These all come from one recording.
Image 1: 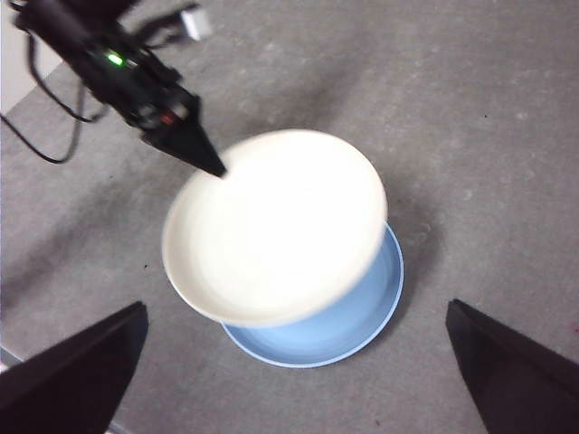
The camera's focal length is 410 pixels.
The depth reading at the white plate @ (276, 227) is 37.9 centimetres.
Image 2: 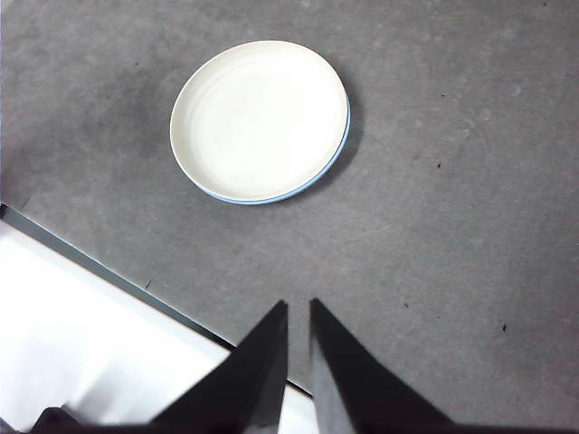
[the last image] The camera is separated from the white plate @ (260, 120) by 47.8 centimetres.
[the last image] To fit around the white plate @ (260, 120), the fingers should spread 20.0 centimetres.
